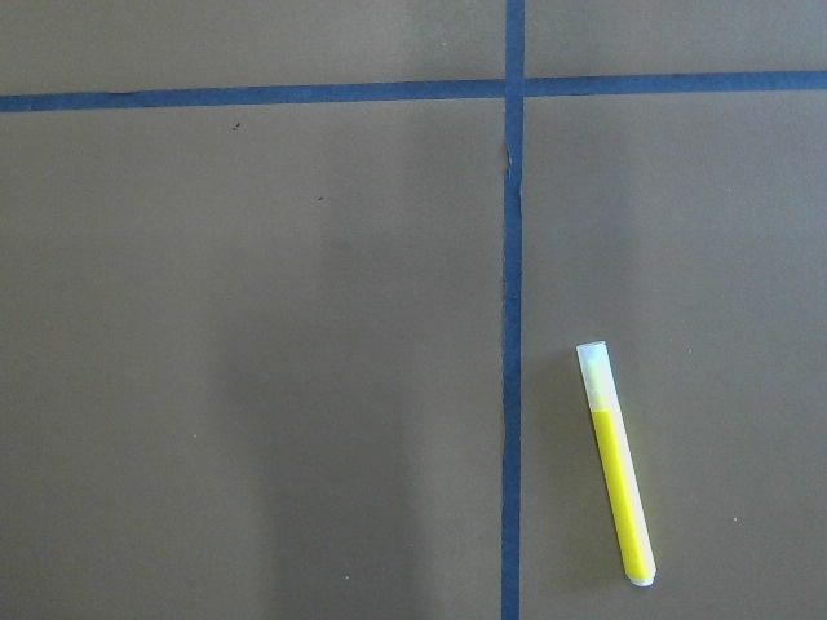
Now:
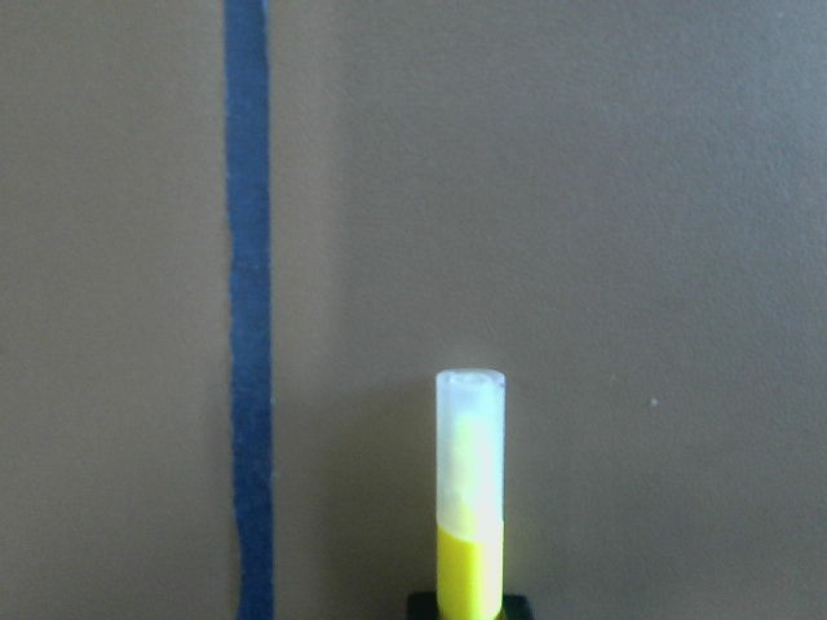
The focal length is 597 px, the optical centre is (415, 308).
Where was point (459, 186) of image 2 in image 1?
[599, 261]
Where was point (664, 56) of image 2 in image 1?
[683, 207]
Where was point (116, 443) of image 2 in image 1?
[449, 376]
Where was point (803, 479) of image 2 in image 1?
[761, 387]
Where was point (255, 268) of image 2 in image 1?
[512, 297]
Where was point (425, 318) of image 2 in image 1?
[586, 317]
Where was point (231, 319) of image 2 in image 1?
[502, 320]
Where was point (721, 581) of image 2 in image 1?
[728, 437]
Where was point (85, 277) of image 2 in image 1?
[440, 303]
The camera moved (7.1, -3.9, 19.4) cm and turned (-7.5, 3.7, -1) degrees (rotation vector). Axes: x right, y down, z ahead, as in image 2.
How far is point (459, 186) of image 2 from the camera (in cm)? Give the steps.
Same point in image 1: (599, 261)
Lens distortion: small
Without the rotation = (599, 261) rotated by (7.5, -3.7, 1) degrees = (562, 186)
Shift in x = 562 - 459 = 103 px
Pixels from centre = 562 - 415 = 147 px
Depth = (focal length * move right - pixels from centre * move ahead) / shift = (597 * 7.1 - 147 * 19.4) / 103 = (4238.7 - 2851.8) / 103 = 1386.9 / 103 = 13.5 cm
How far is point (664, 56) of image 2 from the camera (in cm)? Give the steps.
Same point in image 1: (683, 207)
Lens distortion: small
Without the rotation = (683, 207) rotated by (7.5, -3.7, 1) degrees = (648, 133)
Shift in y = 133 - 56 = 77 px
Pixels from centre = 133 - 308 = -175 px
Depth = (focal length * move down - pixels from centre * move ahead) / shift = (597 * (-3.9) - (-175) * 19.4) / 77 = (-2328.3 - (-3395)) / 77 = 1066.7 / 77 = 13.9 cm
